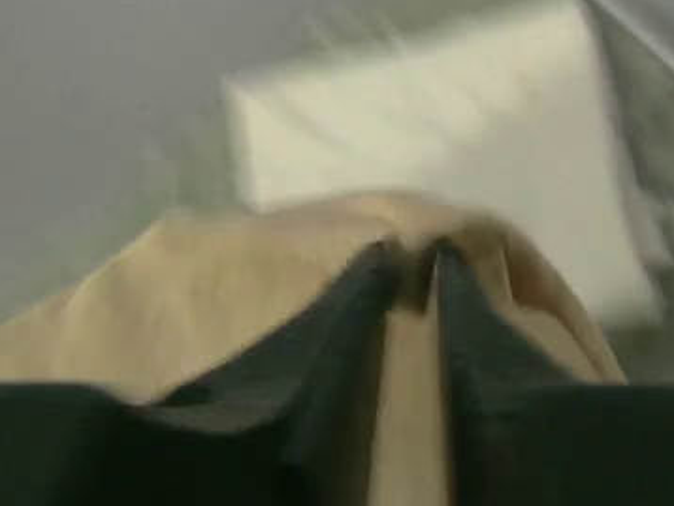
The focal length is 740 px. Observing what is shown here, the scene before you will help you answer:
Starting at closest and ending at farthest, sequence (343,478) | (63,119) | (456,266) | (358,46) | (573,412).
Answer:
(573,412) < (343,478) < (456,266) < (63,119) < (358,46)

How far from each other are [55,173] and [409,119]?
27.1 cm

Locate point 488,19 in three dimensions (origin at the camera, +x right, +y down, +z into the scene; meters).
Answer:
(0.114, -0.177, 0.538)

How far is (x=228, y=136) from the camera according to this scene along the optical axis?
0.618 metres

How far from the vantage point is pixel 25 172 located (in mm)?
570

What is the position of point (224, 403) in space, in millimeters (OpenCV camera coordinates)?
(-11, 15, 77)

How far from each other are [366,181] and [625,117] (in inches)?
7.14

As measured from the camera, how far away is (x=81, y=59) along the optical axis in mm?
515

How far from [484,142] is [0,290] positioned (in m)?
0.419

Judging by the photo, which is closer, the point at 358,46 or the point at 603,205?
the point at 603,205

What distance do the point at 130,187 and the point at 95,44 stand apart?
0.145 m

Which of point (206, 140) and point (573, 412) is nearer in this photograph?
point (573, 412)

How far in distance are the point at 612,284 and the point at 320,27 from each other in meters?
0.315

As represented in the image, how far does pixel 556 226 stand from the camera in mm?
430

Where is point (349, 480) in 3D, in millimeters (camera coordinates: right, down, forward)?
(2, 28, 97)

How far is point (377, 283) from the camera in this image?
0.418 ft

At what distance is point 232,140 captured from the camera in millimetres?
615

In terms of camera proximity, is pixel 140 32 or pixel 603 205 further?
pixel 140 32

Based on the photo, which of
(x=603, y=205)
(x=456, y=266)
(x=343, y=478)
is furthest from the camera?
(x=603, y=205)

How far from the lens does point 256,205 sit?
54.3cm

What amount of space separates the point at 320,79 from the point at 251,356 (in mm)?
499

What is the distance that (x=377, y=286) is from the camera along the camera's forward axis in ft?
0.416

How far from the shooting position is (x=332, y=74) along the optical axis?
571mm
